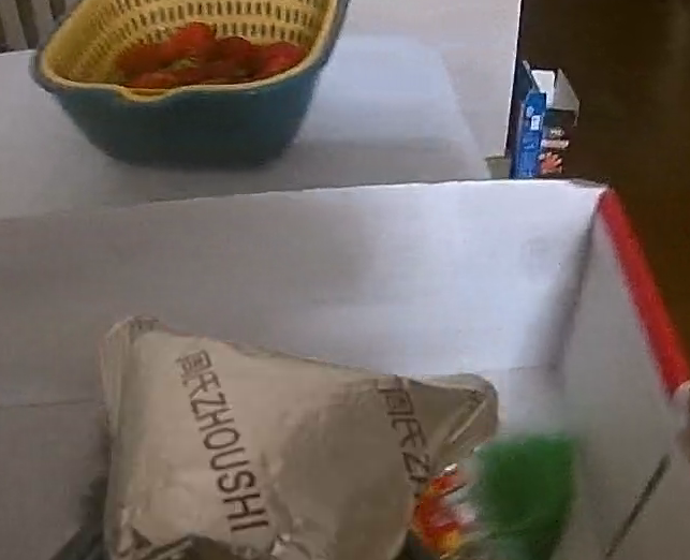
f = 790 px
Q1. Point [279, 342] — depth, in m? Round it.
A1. 0.34

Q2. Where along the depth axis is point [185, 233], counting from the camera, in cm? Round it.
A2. 30

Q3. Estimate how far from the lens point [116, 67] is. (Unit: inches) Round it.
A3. 20

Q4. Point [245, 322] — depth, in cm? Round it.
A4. 33

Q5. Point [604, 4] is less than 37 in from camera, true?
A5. no

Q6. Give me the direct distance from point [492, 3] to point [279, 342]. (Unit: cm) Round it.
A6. 116

